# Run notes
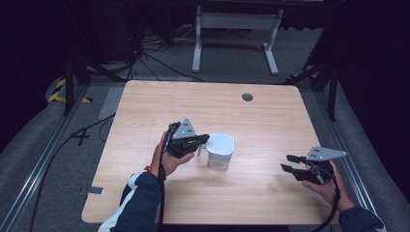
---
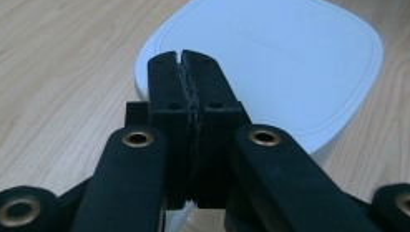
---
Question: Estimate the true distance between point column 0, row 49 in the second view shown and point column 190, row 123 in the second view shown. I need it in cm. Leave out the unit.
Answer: 27.5

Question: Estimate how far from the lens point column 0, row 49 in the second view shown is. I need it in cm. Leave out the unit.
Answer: 28.9

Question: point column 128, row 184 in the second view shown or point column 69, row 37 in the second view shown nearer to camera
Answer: point column 128, row 184 in the second view shown

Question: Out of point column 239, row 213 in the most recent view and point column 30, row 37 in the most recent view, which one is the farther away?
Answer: point column 30, row 37 in the most recent view

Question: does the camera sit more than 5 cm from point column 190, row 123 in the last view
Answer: yep

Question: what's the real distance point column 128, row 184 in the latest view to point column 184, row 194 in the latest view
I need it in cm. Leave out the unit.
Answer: 2.9

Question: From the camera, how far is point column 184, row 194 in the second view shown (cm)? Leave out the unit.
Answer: 8.9

